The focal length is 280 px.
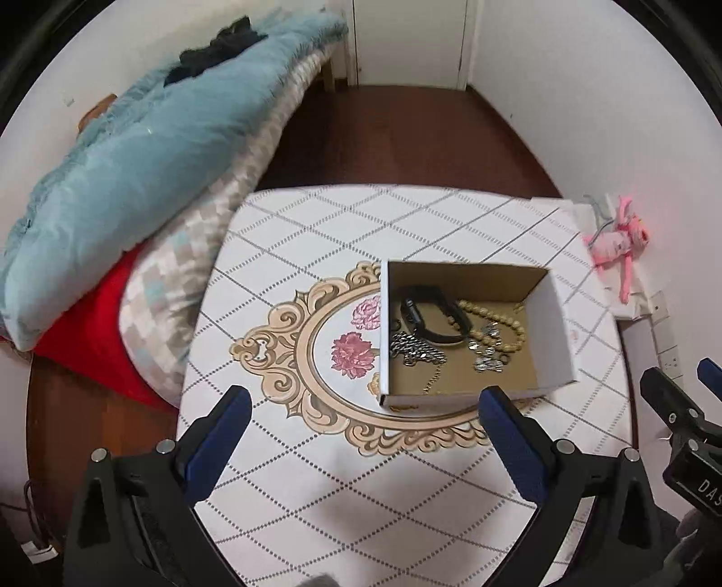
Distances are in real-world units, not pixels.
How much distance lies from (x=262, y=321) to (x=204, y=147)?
29.9 cm

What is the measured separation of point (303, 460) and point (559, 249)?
1.401 ft

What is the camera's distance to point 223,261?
1.089 ft

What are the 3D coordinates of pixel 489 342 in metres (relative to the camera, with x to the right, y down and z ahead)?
(0.131, 0.038, 0.266)

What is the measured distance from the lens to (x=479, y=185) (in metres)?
1.033

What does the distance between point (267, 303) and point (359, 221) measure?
0.158 meters

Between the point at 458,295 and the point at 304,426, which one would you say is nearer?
the point at 304,426

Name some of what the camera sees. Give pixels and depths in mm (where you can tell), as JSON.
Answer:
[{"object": "beaded bracelet", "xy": [502, 320]}, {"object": "black band", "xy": [433, 316]}, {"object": "white patterned table", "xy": [315, 474], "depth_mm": 221}, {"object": "silver chain", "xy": [415, 349]}, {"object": "teal blanket", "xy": [126, 172]}, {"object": "red cloth", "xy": [90, 342]}]

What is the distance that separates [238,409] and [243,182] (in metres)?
0.463

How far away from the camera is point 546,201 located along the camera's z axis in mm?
672

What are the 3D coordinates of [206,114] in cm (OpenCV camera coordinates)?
(-26.1, -32.1, 32.4)

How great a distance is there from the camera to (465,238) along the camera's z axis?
13.25 inches

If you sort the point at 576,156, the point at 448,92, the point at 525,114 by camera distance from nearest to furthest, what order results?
the point at 576,156
the point at 525,114
the point at 448,92

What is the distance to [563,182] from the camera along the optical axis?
2.831ft

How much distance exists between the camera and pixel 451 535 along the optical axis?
18.6cm

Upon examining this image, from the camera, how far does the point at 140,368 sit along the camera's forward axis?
0.277 metres

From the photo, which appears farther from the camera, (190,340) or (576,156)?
(576,156)

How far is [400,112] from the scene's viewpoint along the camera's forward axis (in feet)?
4.427
